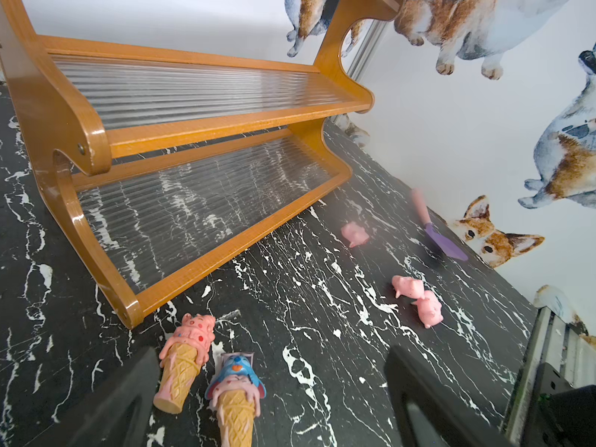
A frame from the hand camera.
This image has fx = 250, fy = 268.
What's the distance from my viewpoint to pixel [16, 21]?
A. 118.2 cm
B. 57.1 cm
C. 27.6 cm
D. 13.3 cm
D.
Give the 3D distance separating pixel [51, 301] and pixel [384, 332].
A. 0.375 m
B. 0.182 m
A.
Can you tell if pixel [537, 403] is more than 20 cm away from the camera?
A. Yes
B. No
A.
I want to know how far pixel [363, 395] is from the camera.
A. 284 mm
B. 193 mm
A.
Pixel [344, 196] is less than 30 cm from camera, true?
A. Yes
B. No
B.
